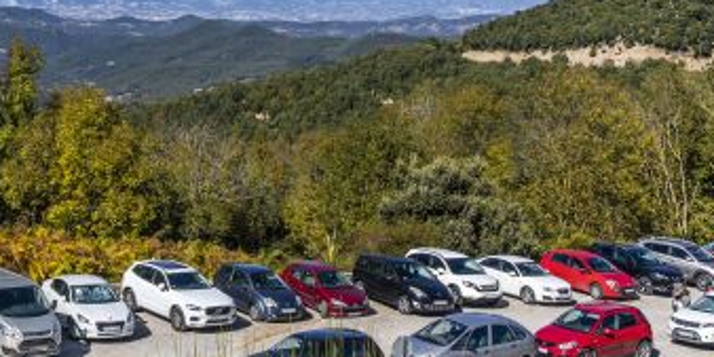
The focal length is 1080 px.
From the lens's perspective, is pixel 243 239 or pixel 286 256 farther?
pixel 243 239

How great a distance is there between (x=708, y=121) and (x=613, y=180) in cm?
902

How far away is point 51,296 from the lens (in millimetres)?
25519

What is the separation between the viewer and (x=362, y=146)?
49.5 metres

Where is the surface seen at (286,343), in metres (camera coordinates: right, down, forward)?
(-1.41, 3.23, 21.33)

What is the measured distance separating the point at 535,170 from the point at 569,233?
16.4ft

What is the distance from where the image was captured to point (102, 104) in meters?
43.6

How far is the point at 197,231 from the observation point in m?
49.7

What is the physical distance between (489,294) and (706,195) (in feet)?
97.9

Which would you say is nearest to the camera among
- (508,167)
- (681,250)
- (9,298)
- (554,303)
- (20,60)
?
(9,298)

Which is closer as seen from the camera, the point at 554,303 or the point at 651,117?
the point at 554,303

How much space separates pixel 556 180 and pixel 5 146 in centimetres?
2473

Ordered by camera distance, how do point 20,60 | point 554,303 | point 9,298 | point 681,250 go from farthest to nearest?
point 20,60 > point 681,250 > point 554,303 > point 9,298

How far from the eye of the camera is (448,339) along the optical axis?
2319 cm

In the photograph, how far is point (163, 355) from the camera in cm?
2270

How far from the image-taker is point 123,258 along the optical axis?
33.6 meters

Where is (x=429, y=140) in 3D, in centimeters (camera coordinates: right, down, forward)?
(404, -220, 6295)

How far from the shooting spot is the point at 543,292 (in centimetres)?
3273

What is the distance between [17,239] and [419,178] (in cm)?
1620

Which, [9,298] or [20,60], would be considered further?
[20,60]

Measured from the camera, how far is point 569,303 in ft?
108

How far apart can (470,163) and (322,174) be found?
1190 centimetres

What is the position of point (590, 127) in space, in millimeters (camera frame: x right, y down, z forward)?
(10575, -2374, 51807)
